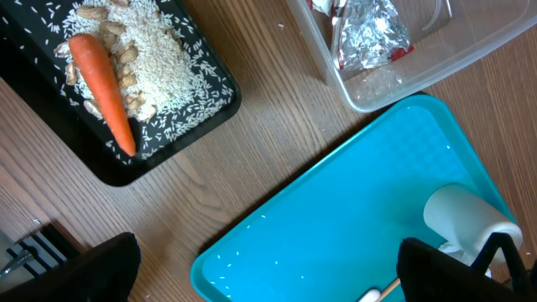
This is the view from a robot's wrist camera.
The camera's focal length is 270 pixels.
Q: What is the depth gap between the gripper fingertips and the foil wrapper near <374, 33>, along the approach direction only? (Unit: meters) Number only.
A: 0.238
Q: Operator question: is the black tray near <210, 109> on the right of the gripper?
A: nope
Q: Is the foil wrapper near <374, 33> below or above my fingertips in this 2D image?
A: above
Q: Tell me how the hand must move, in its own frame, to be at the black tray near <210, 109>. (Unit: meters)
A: 0.070 left / 0.025 down / 0.240 forward
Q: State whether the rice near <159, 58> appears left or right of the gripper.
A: left
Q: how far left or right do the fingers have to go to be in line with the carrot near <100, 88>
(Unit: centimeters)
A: 17.3 left
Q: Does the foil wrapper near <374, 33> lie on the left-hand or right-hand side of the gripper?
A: right
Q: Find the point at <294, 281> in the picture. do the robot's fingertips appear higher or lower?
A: higher
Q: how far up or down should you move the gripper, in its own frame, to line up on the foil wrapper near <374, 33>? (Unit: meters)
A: 0.058 up
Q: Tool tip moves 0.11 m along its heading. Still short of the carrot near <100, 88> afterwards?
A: yep
